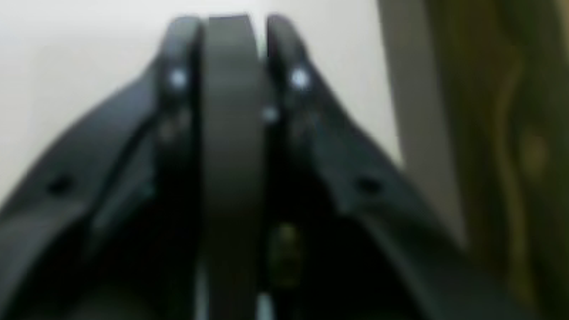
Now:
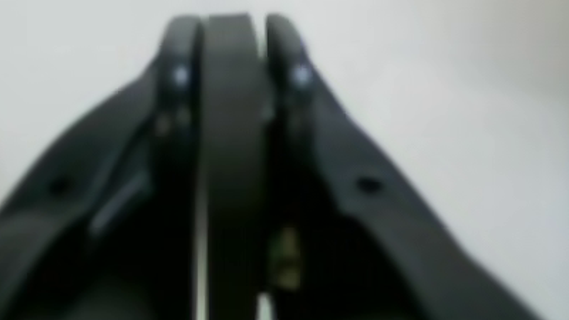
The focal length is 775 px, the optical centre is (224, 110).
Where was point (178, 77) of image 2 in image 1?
on the gripper
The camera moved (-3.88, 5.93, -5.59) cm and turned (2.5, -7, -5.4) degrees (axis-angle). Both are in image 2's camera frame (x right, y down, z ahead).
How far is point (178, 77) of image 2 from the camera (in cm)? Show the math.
In image 1: it moves with the camera, so can't triangulate
Depth by eye: about 10.1 cm
